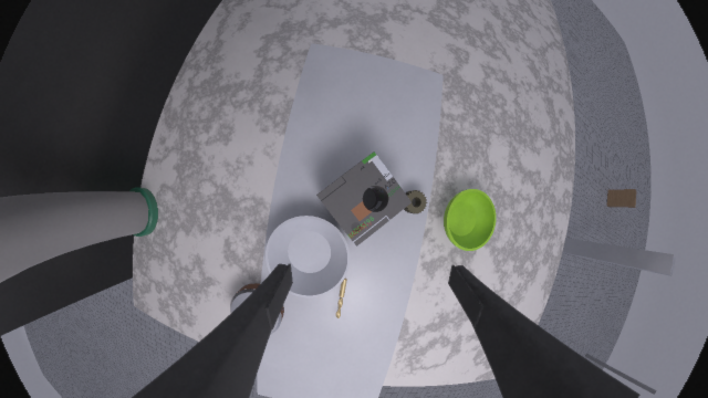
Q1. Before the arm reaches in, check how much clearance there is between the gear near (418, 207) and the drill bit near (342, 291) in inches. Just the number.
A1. 5.5

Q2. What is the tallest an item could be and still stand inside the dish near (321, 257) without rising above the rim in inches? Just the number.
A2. 1.5

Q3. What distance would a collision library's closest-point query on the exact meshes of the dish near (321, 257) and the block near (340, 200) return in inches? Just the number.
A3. 0.2

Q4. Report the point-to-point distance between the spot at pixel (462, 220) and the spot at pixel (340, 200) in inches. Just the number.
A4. 8.9

